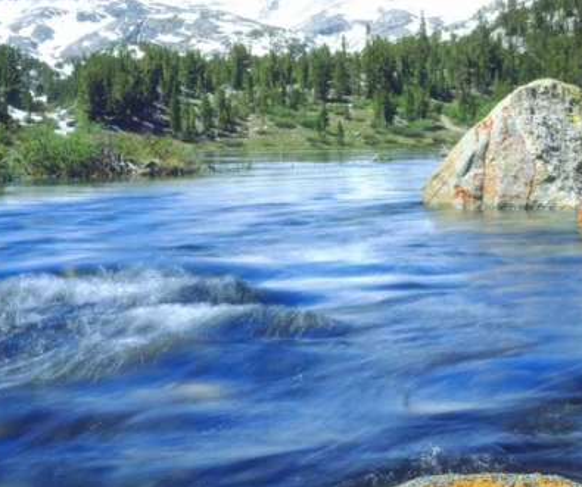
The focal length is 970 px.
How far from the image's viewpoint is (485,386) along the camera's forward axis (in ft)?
33.4

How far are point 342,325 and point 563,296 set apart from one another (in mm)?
4088

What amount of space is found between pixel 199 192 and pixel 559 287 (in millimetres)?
28985

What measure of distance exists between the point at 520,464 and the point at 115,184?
1758 inches

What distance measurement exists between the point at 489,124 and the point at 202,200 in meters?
13.8

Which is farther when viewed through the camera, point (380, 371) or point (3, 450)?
point (380, 371)

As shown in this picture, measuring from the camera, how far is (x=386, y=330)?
43.8 ft

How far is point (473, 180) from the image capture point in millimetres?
29952

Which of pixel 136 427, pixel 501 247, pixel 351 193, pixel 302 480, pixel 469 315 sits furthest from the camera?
pixel 351 193

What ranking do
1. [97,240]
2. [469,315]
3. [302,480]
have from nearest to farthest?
[302,480], [469,315], [97,240]

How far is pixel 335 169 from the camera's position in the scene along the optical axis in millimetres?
60660

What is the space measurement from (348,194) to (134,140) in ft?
85.1

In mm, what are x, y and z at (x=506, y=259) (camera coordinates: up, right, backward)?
(-331, 4305, -19588)

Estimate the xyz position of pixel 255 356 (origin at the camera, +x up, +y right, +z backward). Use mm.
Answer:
(-1381, -431, -11730)

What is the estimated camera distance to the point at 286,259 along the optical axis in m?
21.0

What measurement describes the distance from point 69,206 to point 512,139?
657 inches

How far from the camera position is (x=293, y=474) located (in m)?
7.51

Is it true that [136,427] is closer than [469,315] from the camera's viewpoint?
Yes

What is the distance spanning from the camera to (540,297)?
15.5m

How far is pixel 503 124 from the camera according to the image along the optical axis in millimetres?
28280

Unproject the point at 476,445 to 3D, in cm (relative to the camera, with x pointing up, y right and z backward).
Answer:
(-168, 155, -809)

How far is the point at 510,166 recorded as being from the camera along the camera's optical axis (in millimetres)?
29138

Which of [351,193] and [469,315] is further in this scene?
[351,193]
